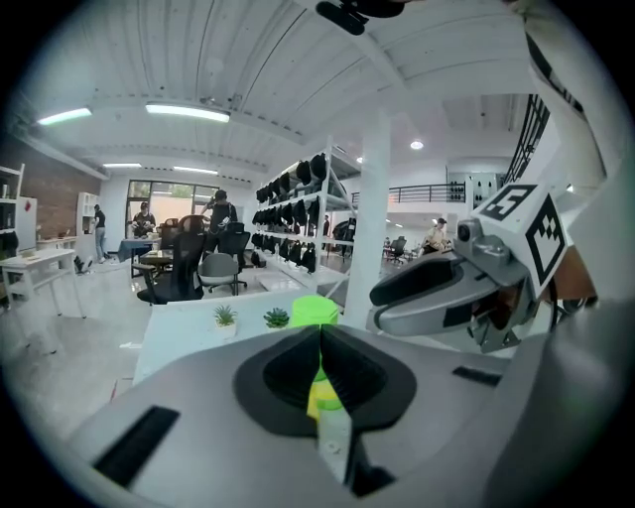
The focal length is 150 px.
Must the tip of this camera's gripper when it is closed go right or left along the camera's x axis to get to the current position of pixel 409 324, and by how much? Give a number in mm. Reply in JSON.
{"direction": "right", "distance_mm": 55}

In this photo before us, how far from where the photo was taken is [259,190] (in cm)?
249.4

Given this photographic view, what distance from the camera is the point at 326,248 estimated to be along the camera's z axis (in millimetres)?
5703

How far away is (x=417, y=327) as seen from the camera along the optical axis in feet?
0.289

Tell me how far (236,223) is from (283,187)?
3.178ft

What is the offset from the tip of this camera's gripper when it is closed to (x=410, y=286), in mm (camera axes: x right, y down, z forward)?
(101, -13, 52)

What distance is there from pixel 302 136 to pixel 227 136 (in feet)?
5.078

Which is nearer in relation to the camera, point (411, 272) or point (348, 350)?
point (348, 350)

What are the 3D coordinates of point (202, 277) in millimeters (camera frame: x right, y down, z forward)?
(-1321, 285, 1443)

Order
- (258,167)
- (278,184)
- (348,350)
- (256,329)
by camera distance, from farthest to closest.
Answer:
1. (258,167)
2. (278,184)
3. (256,329)
4. (348,350)

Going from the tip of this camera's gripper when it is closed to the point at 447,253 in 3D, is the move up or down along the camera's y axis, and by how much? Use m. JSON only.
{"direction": "up", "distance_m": 0.052}

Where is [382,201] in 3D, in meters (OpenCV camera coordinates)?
(0.631, -0.504, 1.387)

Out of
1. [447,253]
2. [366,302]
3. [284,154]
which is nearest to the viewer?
[447,253]

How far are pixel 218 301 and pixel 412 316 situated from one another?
2.203 ft

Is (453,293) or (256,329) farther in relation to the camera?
(256,329)

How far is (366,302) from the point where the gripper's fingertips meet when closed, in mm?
1580

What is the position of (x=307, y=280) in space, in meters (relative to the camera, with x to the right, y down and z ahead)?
(-0.120, 0.279, 1.471)

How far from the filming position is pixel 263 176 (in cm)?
412.7

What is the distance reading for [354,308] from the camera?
63.23 inches

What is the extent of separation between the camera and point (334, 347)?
0.086 m

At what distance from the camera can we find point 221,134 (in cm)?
220.9

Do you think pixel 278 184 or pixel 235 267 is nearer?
pixel 235 267

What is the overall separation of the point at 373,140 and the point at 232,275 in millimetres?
2235

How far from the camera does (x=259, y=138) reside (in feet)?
8.272

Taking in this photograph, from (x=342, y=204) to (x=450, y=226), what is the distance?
18.152 ft

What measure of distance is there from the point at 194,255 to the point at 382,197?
1845 millimetres

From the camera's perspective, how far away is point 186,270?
3.370ft
